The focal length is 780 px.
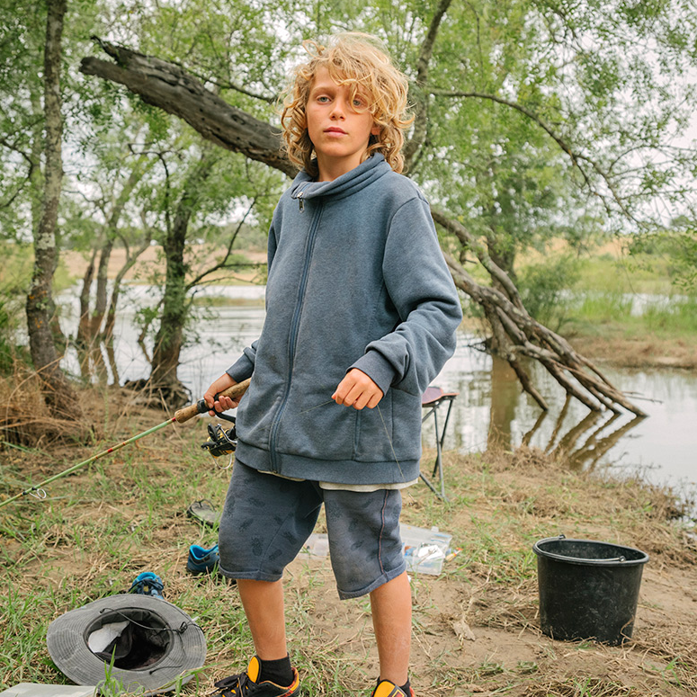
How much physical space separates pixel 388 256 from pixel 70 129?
6730mm

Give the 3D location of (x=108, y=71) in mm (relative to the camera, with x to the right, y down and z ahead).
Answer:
(-1891, -2181, 6150)

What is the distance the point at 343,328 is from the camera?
6.28ft

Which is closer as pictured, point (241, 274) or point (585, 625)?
point (585, 625)

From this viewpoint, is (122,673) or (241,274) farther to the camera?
(241,274)

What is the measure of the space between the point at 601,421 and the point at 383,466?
26.0 ft

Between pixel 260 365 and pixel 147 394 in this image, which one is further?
pixel 147 394

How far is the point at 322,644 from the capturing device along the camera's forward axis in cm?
266

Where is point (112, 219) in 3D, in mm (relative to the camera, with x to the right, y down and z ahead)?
(-3185, -1738, 10557)

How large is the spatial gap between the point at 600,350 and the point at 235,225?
9.38 meters

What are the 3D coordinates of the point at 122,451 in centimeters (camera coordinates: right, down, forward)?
(-144, 66, 499)

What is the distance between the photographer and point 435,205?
832 cm

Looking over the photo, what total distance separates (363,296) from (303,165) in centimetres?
52

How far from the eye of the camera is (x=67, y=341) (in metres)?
6.45

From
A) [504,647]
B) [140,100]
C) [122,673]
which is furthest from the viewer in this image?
[140,100]

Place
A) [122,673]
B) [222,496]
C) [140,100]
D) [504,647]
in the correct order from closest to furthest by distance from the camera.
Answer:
[122,673], [504,647], [222,496], [140,100]

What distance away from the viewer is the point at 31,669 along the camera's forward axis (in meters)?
2.33

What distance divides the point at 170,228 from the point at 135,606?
24.1ft

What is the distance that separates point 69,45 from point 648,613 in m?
7.79

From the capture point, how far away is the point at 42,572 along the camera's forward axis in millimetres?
3120

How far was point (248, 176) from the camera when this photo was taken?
8910 millimetres

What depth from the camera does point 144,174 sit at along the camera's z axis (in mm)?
10266

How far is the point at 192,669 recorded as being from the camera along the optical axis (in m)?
2.32
